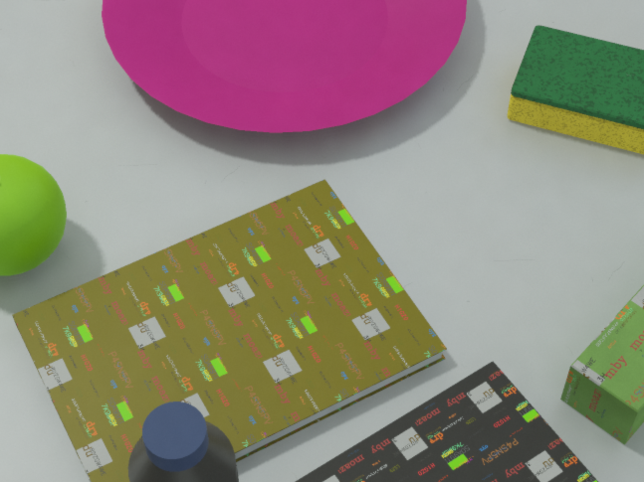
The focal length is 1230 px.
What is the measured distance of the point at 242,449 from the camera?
0.689 meters

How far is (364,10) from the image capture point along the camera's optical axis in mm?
909

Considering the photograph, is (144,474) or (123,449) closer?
(144,474)

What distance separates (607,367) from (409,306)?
0.124 m

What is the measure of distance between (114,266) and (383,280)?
17.0 cm

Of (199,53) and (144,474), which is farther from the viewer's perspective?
(199,53)

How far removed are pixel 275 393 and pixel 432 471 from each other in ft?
0.338

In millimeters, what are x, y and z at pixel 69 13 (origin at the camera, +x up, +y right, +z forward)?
(170, -189, 916)

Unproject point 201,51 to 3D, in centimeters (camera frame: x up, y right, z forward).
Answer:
(13.7, -8.7, 88.5)

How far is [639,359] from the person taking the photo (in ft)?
2.263

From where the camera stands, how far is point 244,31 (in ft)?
2.943

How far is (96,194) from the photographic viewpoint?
0.813m

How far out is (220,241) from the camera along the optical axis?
0.774 m

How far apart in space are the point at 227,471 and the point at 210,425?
0.025 meters

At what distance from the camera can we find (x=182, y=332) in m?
0.734

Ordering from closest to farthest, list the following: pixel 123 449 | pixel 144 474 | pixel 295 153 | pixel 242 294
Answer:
pixel 144 474
pixel 123 449
pixel 242 294
pixel 295 153

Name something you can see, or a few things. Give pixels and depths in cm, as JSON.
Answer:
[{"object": "plate", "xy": [284, 18], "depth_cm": 90.5}, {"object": "bottle", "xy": [183, 466], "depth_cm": 57.4}, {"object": "book", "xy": [228, 335], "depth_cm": 73.3}, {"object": "sponge", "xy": [596, 90], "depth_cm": 82.3}]

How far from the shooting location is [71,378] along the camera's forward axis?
2.350ft
